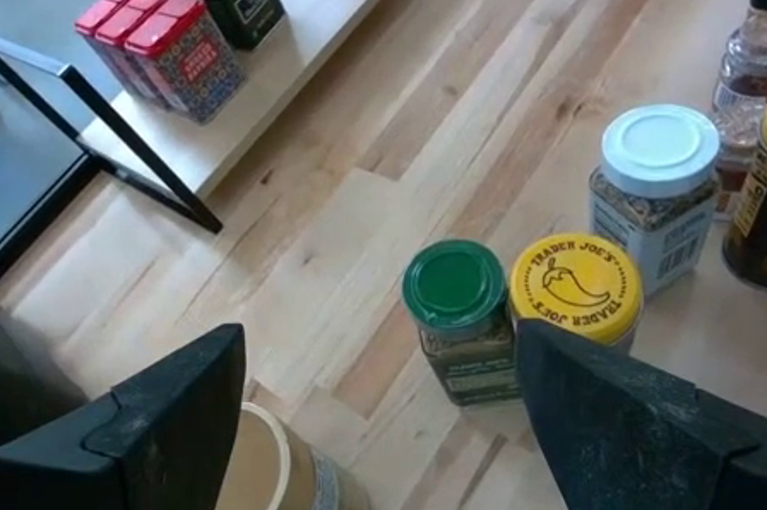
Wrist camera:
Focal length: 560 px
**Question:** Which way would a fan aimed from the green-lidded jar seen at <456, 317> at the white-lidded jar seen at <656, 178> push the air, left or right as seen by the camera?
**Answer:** right

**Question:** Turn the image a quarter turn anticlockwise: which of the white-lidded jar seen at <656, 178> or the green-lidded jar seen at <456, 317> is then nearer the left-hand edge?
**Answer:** the white-lidded jar

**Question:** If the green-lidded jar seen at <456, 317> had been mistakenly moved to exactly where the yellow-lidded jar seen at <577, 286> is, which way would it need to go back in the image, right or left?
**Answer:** left

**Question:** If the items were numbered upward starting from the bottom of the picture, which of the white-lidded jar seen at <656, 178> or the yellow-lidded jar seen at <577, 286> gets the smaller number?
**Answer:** the yellow-lidded jar

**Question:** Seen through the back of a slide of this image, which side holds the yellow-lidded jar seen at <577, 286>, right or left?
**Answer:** left

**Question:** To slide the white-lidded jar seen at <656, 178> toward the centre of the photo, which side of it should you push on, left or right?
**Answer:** right

